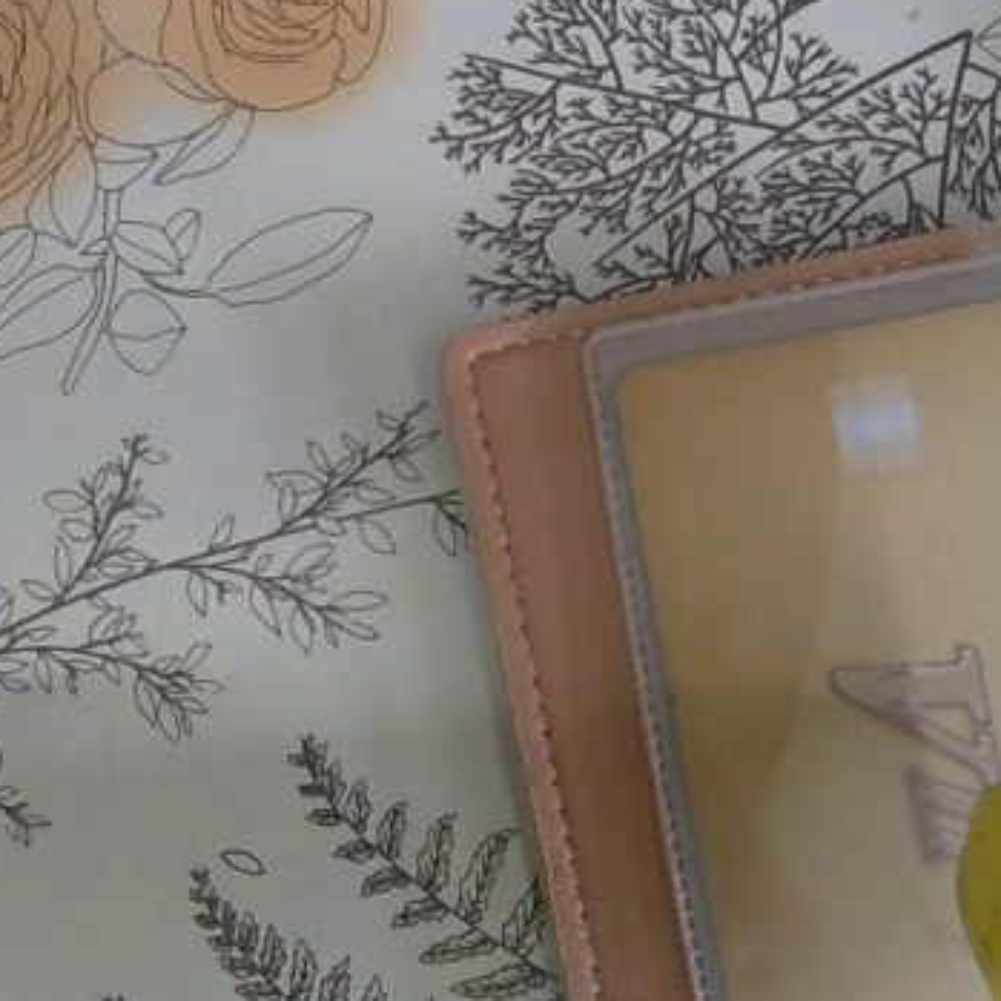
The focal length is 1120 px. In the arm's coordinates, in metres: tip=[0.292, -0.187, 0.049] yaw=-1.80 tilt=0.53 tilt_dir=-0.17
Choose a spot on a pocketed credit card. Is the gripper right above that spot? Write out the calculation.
Pocketed credit card: at (890, 618)
Going straight down, the gripper lands at: (412, 766)
Gap right in the picture ≈ 0.050 m
Gap up in the picture ≈ 0.017 m
Picture right, in the arm's axes = (cos(yaw), sin(yaw)) = (cos(-1.80), sin(-1.80)) = (-0.227, -0.974)
Picture up, in the arm's axes = (-sin(yaw), cos(yaw)) = (0.974, -0.227)
Move = gap right × picture right + gap up × picture up = 0.050 × (-0.227, -0.974) + 0.017 × (0.974, -0.227) = (0.005, -0.053) m
Target = tip + move = (0.292, -0.187) + (0.005, -0.053) = (0.297, -0.240) m
Distance to move = √(0.005² + (-0.053)²) = 0.053 m
Lined up (within 0.02 m)? 0.053 ≥ 0.02, so no
